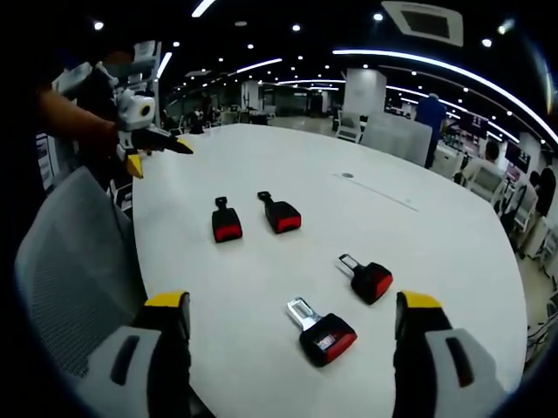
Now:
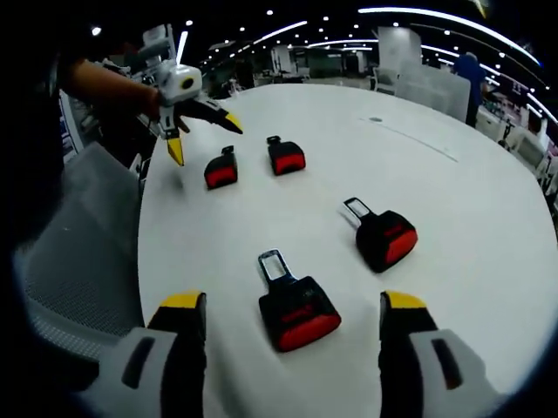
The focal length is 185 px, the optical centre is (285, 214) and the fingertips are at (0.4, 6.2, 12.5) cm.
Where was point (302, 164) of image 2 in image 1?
[298, 224]
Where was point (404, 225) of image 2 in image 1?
[384, 272]
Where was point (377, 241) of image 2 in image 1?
[367, 284]
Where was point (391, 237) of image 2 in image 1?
[378, 280]
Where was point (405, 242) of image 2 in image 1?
[386, 283]
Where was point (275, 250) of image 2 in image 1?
[299, 297]
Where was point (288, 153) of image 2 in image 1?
[288, 215]
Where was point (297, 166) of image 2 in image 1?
[294, 226]
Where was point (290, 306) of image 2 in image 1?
[321, 334]
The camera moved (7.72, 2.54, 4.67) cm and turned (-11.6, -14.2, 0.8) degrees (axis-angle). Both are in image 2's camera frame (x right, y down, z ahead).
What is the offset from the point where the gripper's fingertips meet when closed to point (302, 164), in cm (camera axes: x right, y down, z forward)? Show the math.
Match in image 1: (298, 224)
Lens distortion: small
With the camera's turn undone = (298, 224) rotated by (11.6, 14.2, -0.8) degrees = (346, 185)
Shift in x = 346 - 302 = 44 px
Pixels from centre = 346 - 285 = 61 px
Depth = (focal length * move right - pixels from centre * move ahead) / shift = (185 * 7.72 - 61 * 4.67) / 44 = (1428.2 - 284.87) / 44 = 1143.33 / 44 = 26.0 cm
Right of the camera ≈ 2.4 cm
Down from the camera ≈ -7.2 cm
Offset = (right, down, depth) - fingertips = (2.4, -7.2, 26.0) - (0.4, 6.2, 12.5) = (2.0, -13.4, 13.5) cm
Between the fingers? no
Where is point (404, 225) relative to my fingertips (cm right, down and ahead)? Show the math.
Match in image 1: (384, 272)
Lens distortion: too large to triangulate
Depth by eye ≈ 13.7 cm
Right of the camera ≈ 10.4 cm
Down from the camera ≈ 1.0 cm
Offset = (right, down, depth) - fingertips = (10.4, 1.0, 13.7) - (0.4, 6.2, 12.5) = (10.0, -5.2, 1.2) cm
Between the fingers? no
